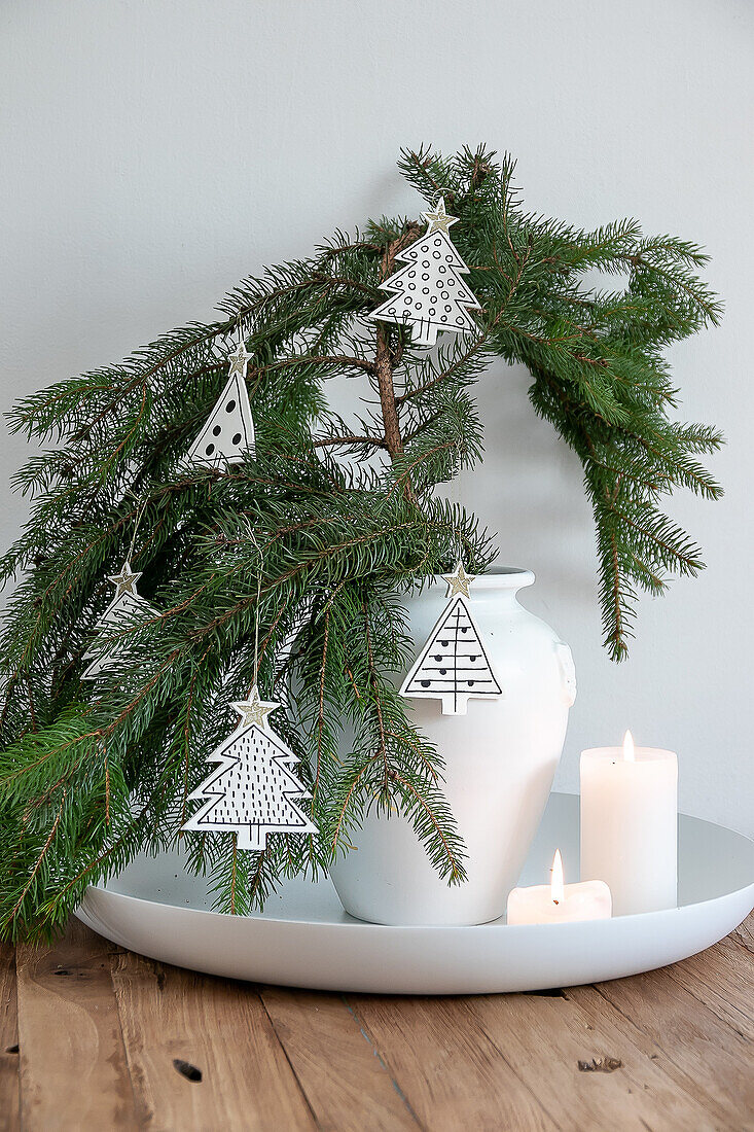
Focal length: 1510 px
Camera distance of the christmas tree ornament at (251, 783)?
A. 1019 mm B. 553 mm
A

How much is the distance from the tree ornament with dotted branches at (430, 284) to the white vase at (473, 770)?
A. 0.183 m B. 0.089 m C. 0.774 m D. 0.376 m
D

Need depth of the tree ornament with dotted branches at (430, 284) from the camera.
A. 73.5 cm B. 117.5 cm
B

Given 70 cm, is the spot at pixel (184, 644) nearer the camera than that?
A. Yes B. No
B

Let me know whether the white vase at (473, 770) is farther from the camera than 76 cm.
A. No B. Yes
B

